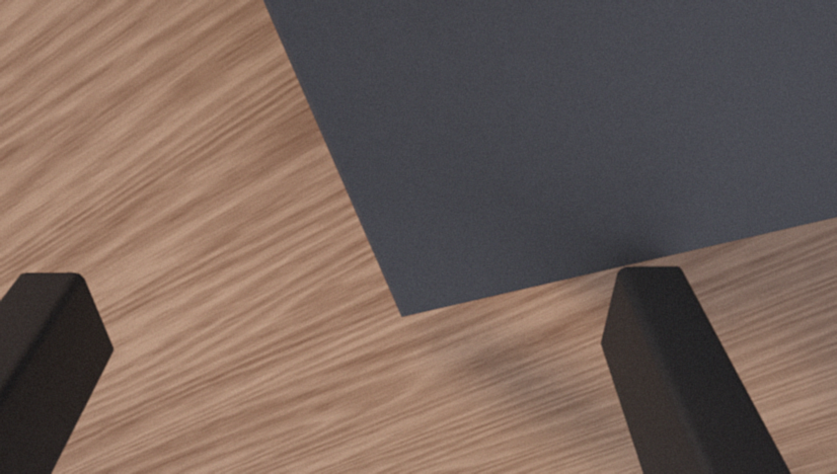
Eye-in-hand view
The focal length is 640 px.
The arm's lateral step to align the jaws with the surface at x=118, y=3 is 4.5 cm to the left.
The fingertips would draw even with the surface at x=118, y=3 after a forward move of 4.5 cm.
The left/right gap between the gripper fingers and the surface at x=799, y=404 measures 12.5 cm to the right.
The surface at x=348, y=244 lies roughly 5.0 cm from the fingertips.
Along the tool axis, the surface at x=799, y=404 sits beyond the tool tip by 4.6 cm.
